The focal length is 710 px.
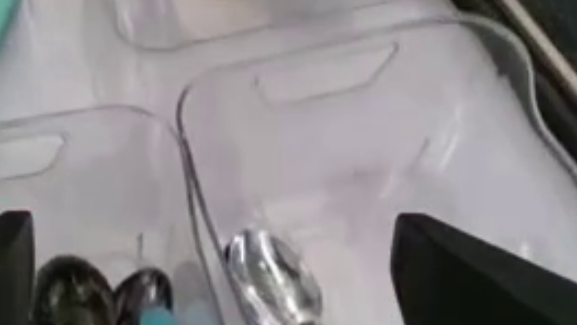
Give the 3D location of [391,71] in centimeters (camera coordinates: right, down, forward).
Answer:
(6.7, -6.2, 49.7)

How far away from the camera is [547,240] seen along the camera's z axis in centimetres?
43.4

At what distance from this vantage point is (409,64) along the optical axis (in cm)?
50.4

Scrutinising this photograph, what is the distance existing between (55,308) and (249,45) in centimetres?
23.7

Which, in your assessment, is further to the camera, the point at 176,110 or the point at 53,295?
the point at 176,110

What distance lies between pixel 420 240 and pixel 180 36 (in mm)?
406

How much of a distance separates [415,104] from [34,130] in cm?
24.5

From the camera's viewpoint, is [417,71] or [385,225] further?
[417,71]

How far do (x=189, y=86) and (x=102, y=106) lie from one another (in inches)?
2.31

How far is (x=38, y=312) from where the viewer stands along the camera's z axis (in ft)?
1.084

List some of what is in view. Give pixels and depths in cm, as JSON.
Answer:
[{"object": "teal-handled silver spoon", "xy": [277, 286], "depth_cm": 36.6}]

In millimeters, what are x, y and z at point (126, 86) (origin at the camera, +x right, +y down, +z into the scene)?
(-106, -49, 453)

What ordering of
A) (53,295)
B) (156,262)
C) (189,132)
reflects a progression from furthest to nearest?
1. (189,132)
2. (156,262)
3. (53,295)

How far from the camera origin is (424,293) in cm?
10.2

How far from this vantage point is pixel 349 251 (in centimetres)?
40.7

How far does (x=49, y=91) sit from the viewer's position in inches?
17.39

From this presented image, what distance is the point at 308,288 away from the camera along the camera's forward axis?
1.223 feet

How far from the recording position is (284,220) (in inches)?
16.29
